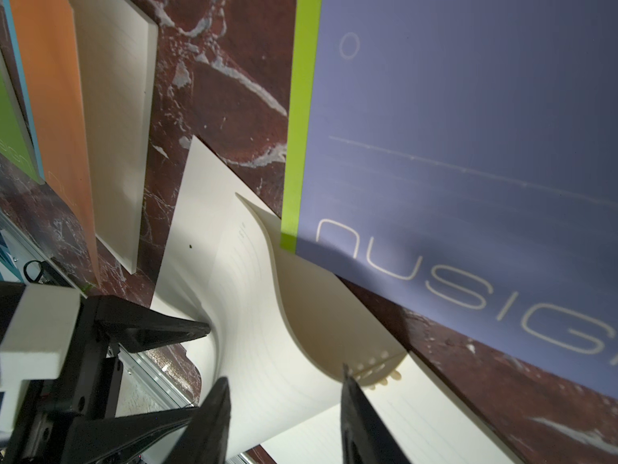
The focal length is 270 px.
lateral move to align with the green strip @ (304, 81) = right by 0.007 m
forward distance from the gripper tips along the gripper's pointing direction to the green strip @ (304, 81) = 0.052 m
